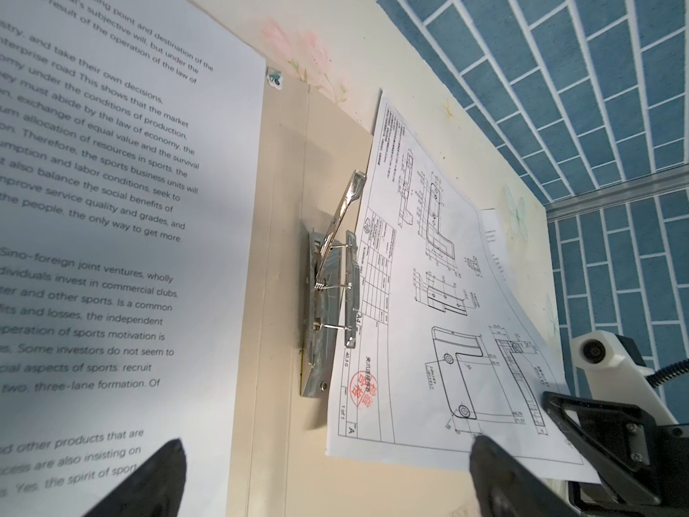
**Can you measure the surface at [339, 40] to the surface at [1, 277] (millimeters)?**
280 mm

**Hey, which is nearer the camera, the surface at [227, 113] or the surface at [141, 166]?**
the surface at [141, 166]

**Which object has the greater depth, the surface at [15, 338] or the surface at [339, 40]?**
the surface at [339, 40]

